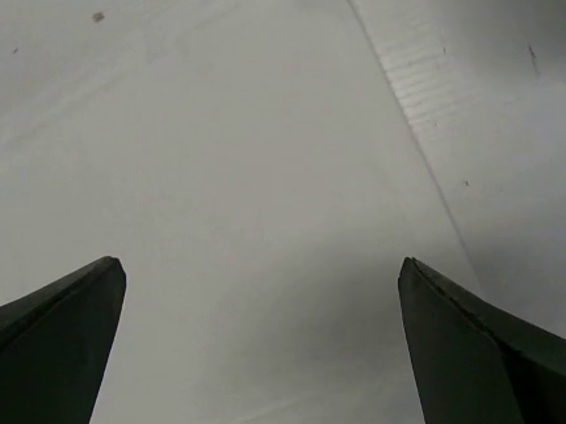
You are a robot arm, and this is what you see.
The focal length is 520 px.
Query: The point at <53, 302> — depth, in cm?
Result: Roughly 10.5 cm from the viewpoint.
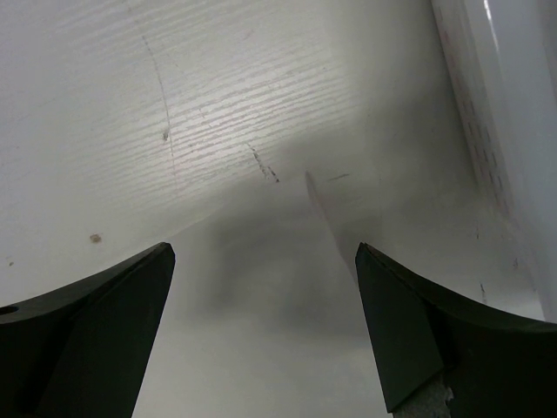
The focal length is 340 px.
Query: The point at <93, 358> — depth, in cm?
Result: Roughly 8.6 cm from the viewpoint.
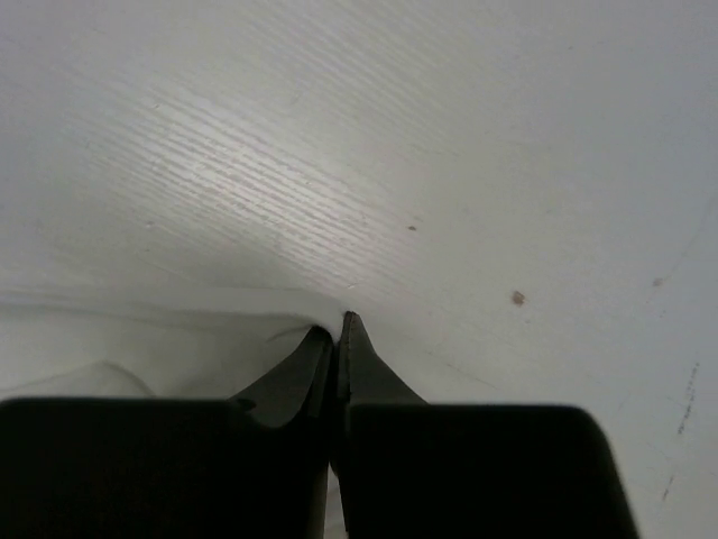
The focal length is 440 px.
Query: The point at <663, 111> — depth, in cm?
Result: Roughly 19.6 cm from the viewpoint.
